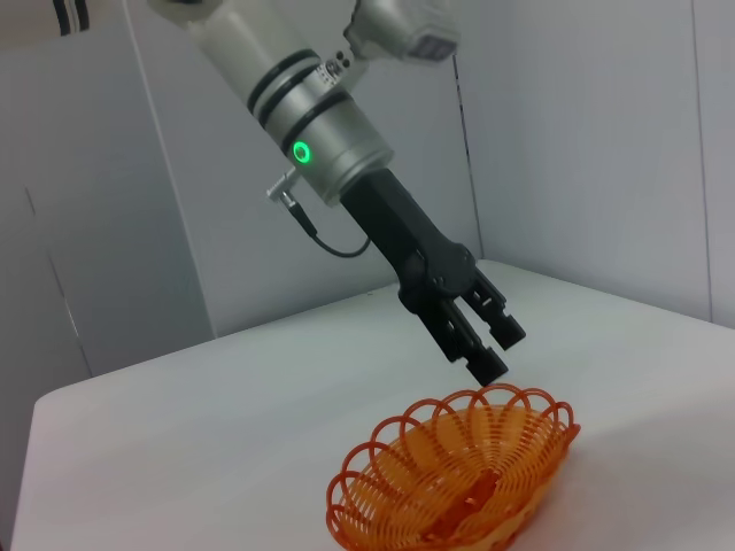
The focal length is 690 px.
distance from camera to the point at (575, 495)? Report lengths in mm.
419 mm from the camera.

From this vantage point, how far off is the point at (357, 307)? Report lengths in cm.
Maybe 86.6 cm.

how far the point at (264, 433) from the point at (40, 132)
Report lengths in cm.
They're about 67.9 cm apart.

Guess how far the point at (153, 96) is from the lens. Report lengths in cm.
Depth: 79.4 cm.

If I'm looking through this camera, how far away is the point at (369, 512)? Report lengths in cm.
39.4 cm, roughly.

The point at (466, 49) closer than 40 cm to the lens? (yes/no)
no

